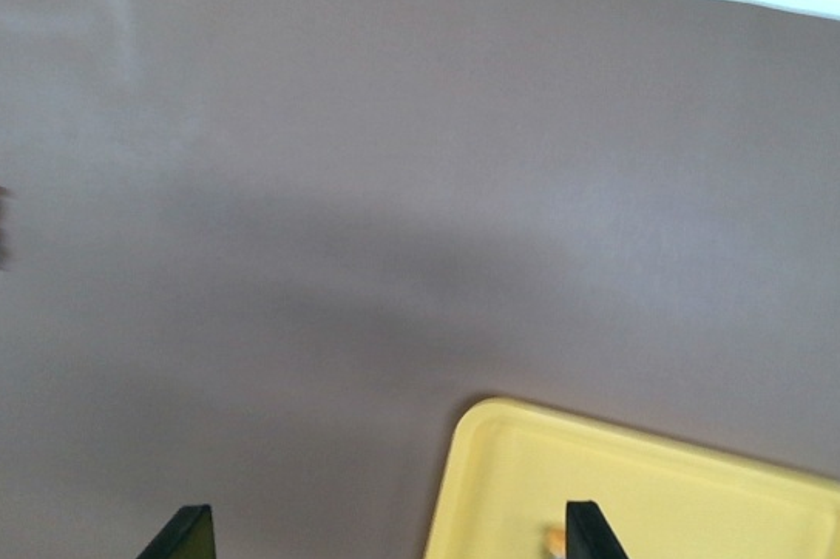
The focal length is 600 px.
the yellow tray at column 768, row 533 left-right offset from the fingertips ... right: 28.6 cm
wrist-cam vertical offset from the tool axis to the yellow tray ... down: 16.7 cm
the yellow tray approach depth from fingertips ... 29.2 cm
